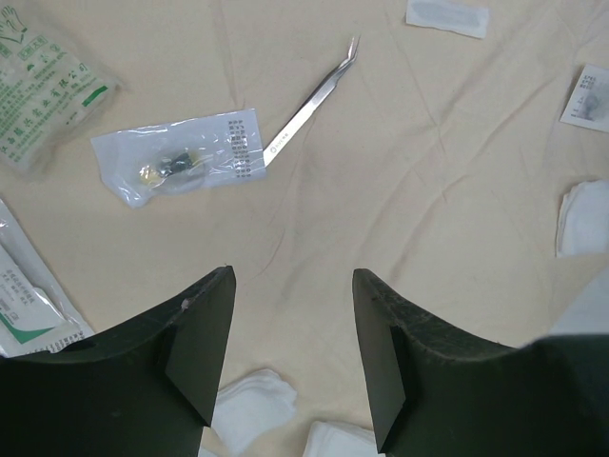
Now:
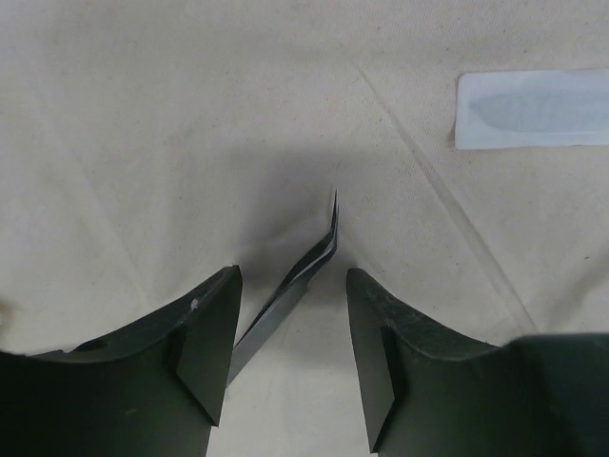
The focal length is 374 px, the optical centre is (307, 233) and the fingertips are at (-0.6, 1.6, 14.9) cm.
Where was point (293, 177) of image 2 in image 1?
[333, 23]
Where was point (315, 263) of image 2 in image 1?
[343, 68]
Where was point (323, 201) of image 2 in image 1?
[343, 41]
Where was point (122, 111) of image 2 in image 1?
out of view
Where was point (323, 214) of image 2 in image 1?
[342, 48]
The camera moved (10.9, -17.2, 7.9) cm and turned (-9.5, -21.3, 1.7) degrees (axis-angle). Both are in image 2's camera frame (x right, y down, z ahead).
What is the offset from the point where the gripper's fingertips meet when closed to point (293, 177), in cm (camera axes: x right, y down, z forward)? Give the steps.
In image 1: (333, 23)
Lens distortion: small
With the camera's turn undone = (333, 23) rotated by (9.5, 21.3, -1.7) degrees = (488, -101)
Parallax in y = -101 - 177 = -278 px
Pixels from centre = -101 - 233 = -334 px
Depth = (focal length · move down - pixels from centre · move ahead) / parallax = (374 · (-17.2) - (-334) · 7.9) / (-278) = (-6432.8 - (-2638.6)) / (-278) = -3794.2 / (-278) = 13.6 cm
Right of the camera = (x - centre x) · depth / focal length = (293 - 307) · 13.6 / 374 = -0.5 cm
Down from the camera = (y - centre y) · depth / focal length = (177 - 233) · 13.6 / 374 = -2.0 cm
Offset = (right, down, depth) - fingertips = (-0.5, -2.0, 13.6) - (-0.6, 1.6, 14.9) = (0.1, -3.6, -1.3) cm
Between the fingers? no
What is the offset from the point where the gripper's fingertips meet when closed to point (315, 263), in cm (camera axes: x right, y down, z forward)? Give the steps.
In image 1: (343, 68)
Lens distortion: small
With the camera's turn undone = (343, 68) rotated by (9.5, 21.3, -1.7) degrees = (501, -43)
Parallax in y = -43 - 263 = -306 px
Pixels from centre = -43 - 233 = -276 px
Depth = (focal length · move down - pixels from centre · move ahead) / parallax = (374 · (-17.2) - (-276) · 7.9) / (-306) = (-6432.8 - (-2180.4)) / (-306) = -4252.4 / (-306) = 13.9 cm
Right of the camera = (x - centre x) · depth / focal length = (315 - 307) · 13.9 / 374 = 0.3 cm
Down from the camera = (y - centre y) · depth / focal length = (263 - 233) · 13.9 / 374 = 1.1 cm
Offset = (right, down, depth) - fingertips = (0.3, 1.1, 13.9) - (-0.6, 1.6, 14.9) = (0.9, -0.5, -1.0) cm
Between the fingers? maybe
